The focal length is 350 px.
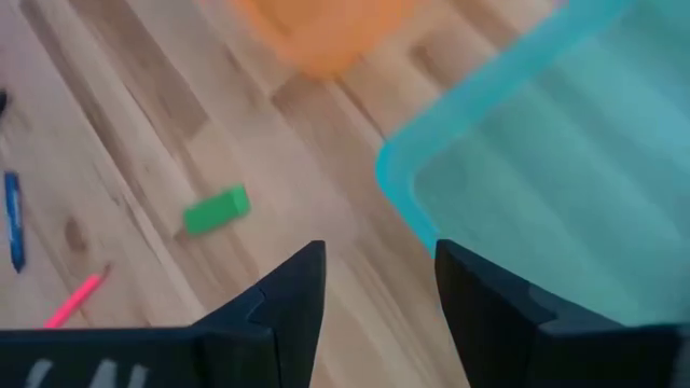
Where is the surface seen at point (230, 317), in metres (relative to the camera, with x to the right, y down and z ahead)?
(-0.022, 0.022, 0.061)

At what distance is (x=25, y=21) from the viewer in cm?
31.9

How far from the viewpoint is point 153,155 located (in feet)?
0.899

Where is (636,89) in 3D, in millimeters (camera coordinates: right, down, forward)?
(164, -60, 200)

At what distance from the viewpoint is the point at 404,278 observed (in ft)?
0.727

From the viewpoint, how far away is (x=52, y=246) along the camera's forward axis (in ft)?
0.947

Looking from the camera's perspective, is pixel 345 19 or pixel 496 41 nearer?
pixel 496 41

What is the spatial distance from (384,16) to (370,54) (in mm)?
28

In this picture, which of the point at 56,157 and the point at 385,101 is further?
the point at 56,157

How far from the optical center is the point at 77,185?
28.9 cm

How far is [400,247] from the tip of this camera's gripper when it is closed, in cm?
11.8

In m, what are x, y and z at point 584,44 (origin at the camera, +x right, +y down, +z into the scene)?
(0.140, -0.090, 0.209)

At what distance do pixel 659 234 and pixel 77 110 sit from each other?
1.411 feet

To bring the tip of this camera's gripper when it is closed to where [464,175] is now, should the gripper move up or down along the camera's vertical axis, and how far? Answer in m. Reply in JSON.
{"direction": "up", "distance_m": 0.030}

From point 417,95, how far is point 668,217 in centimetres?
15.8

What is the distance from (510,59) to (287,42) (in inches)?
6.07

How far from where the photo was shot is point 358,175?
0.770ft

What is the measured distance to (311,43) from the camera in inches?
9.89

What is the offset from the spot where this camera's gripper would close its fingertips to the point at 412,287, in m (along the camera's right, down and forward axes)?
(0.027, 0.040, 0.111)

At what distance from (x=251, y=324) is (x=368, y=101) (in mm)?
200

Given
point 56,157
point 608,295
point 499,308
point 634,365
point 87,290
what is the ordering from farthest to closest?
point 56,157
point 87,290
point 608,295
point 499,308
point 634,365

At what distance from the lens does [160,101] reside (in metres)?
0.277

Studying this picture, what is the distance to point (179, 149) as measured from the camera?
269mm

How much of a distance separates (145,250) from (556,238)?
0.944 feet

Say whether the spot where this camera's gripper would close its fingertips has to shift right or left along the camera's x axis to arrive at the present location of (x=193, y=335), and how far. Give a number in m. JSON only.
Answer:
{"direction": "left", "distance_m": 0.027}

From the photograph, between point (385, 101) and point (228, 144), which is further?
point (228, 144)

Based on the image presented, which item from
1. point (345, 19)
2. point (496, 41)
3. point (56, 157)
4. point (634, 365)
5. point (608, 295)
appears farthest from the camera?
point (56, 157)
